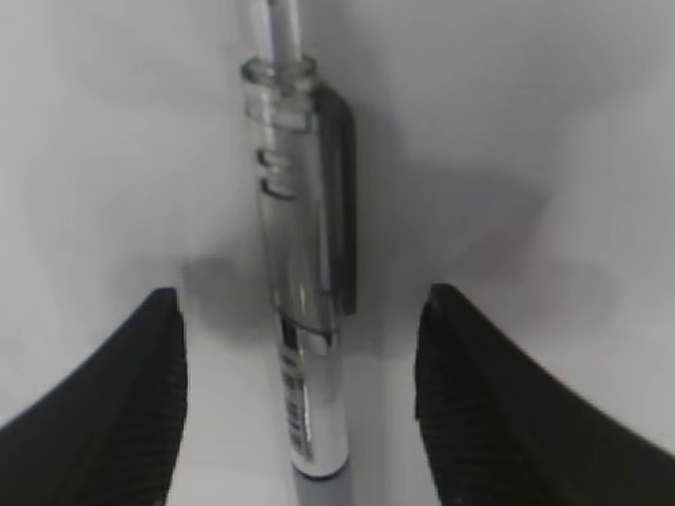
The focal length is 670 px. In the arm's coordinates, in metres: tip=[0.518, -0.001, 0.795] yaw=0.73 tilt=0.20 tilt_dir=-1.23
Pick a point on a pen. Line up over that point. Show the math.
Pen: pixel (305, 314)
Where the gripper would land: (298, 306)
Offset right in the picture: about 0.002 m
Offset up in the picture: about 0.006 m
Picture right, in the arm's axes = (cos(yaw), sin(yaw)) = (cos(0.73), sin(0.73)) = (0.745, 0.667)
Picture up, in the arm's axes = (-sin(yaw), cos(yaw)) = (-0.667, 0.745)
Move = offset right * picture right + offset up * picture up = 0.002 * (0.745, 0.667) + 0.006 * (-0.667, 0.745) = (-0.003, 0.006) m
New position = tip + move = (0.518, -0.001) + (-0.003, 0.006) = (0.515, 0.005) m
Distance to move = sqrt((-0.003)^2 + 0.006^2) = 0.007 m
Lined up before the move (within 0.02 m)? 0.007 < 0.02, so yes
